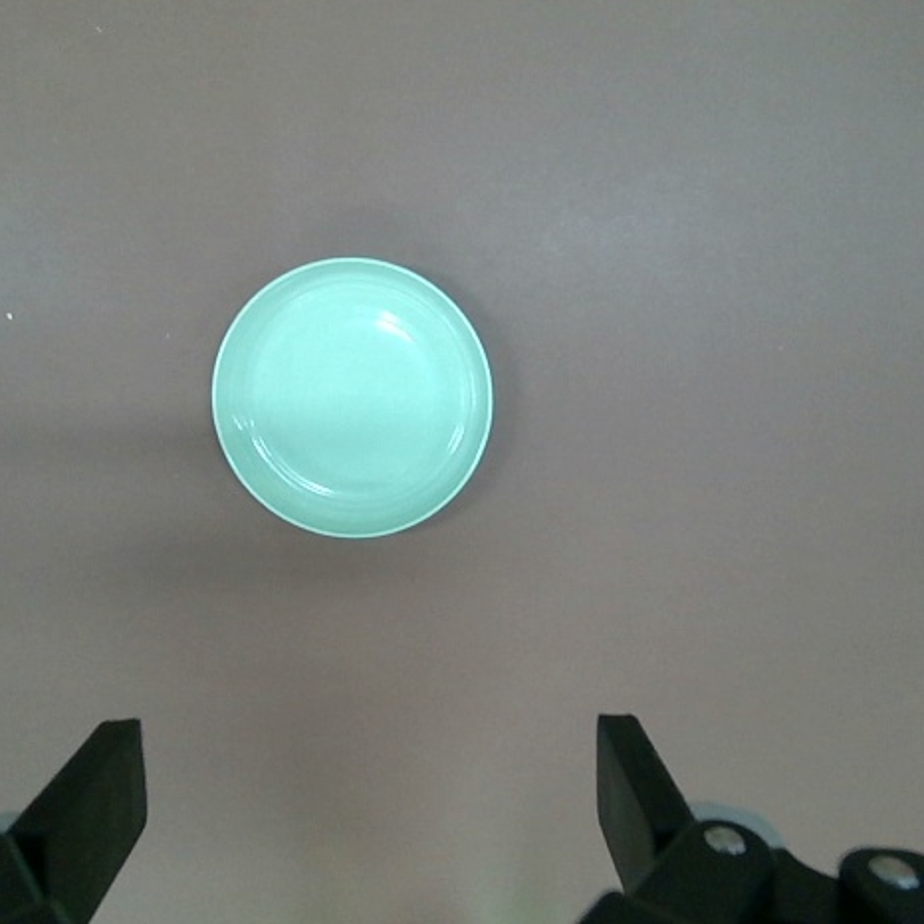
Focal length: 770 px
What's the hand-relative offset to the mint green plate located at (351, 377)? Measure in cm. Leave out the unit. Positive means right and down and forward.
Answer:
[-4, -7, 40]
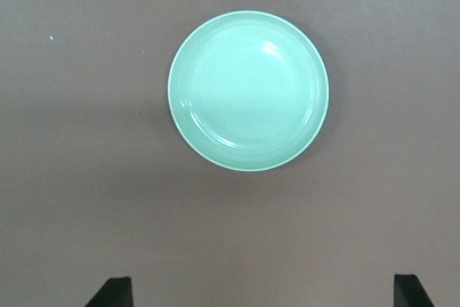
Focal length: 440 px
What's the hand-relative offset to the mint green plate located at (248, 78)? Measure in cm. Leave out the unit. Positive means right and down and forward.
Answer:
[-4, -7, 41]
